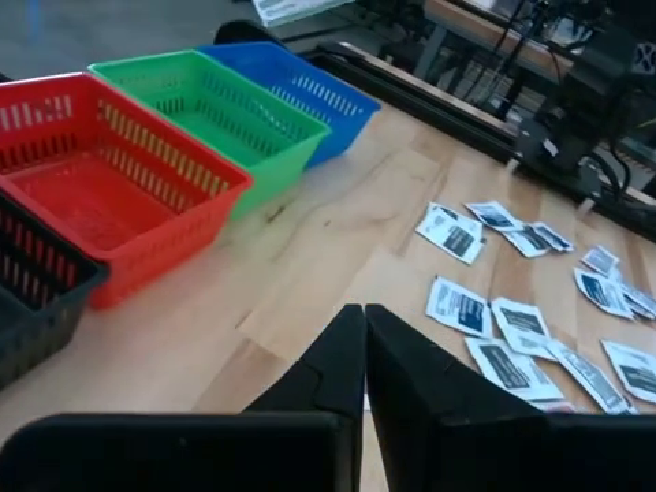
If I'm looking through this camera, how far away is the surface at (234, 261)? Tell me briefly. About 295 mm.
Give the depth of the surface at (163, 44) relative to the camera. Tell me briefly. 2650 mm.
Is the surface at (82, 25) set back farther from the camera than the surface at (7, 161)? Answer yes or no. yes
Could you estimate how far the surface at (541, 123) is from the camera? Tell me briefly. 647 mm or so.
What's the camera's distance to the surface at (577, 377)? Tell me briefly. Estimated at 313 mm.
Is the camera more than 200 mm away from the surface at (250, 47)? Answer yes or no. yes
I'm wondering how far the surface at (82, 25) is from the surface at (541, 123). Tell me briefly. Best guess: 2736 mm.
